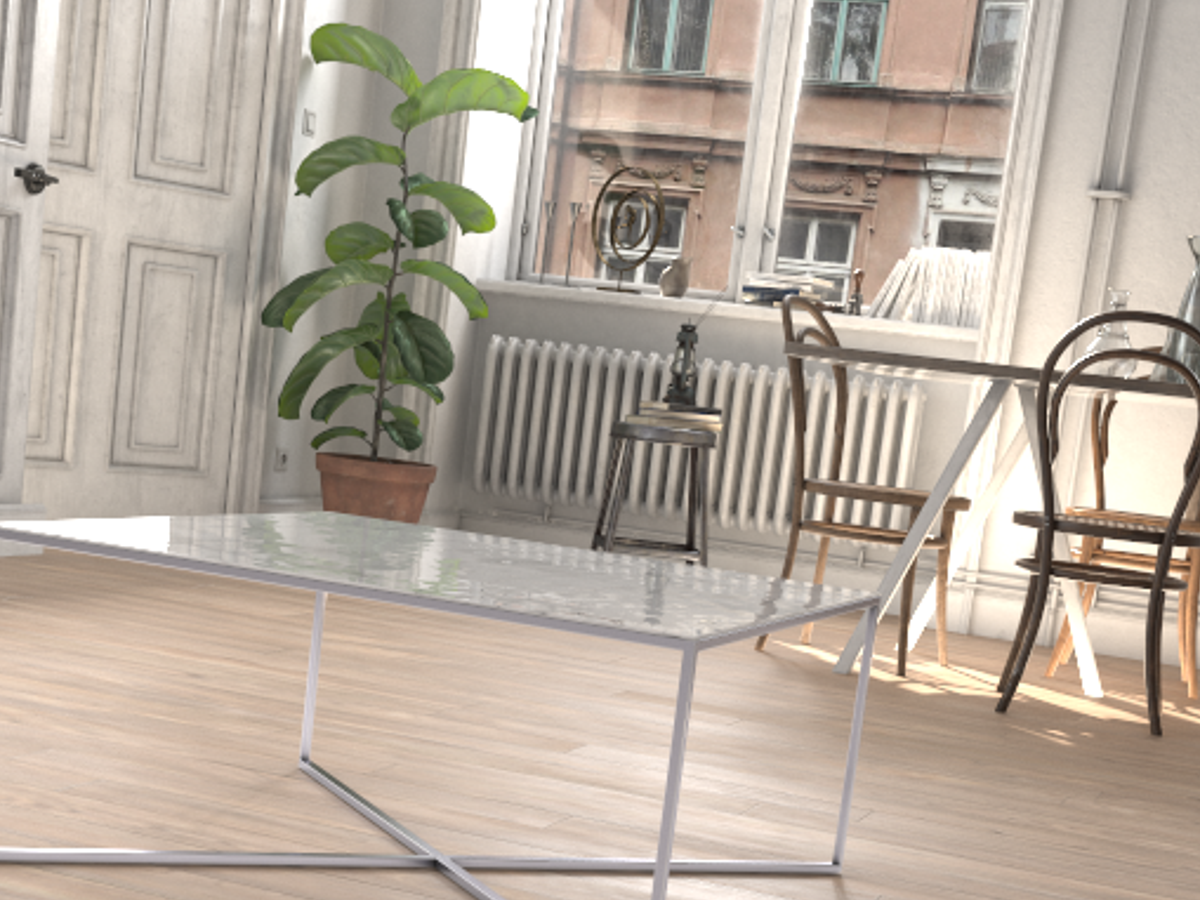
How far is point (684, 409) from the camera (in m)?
6.570
